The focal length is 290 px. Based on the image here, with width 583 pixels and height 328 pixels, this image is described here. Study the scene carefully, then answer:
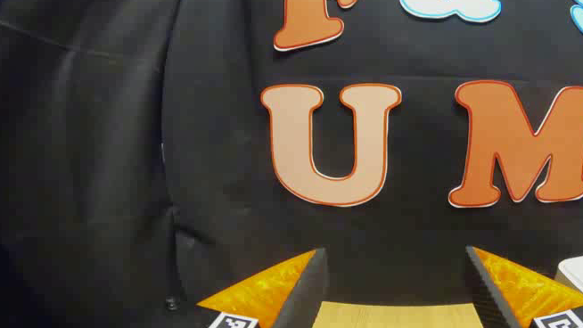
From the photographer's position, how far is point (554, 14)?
36.7 cm

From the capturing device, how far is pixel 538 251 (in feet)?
1.554

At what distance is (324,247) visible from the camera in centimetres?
64.6

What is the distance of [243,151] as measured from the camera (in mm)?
697

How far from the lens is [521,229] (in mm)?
483

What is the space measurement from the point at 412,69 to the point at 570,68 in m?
0.402

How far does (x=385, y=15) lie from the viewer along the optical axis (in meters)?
0.526

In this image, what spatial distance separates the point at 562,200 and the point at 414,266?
15.61 inches

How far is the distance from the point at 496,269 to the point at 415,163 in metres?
0.482

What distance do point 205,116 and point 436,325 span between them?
0.781 m

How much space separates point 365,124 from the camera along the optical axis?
0.573 m

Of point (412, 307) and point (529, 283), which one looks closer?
point (529, 283)

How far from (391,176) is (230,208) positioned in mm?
397

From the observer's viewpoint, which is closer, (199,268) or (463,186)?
(463,186)

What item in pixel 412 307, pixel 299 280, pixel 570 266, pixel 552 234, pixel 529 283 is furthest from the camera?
pixel 412 307

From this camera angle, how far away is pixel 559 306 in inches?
2.19

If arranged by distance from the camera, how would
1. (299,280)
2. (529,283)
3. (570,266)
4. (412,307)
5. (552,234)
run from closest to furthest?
(529,283)
(299,280)
(570,266)
(552,234)
(412,307)

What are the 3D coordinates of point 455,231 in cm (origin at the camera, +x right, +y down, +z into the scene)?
(34.5, 18.2, 54.1)

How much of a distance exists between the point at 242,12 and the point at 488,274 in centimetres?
80.5

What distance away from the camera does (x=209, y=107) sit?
2.224 feet

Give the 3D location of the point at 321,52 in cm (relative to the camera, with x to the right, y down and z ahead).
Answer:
(5.4, -27.9, 58.9)

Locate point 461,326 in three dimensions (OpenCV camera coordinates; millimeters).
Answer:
(336, 456, 481)

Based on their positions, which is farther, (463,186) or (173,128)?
(173,128)
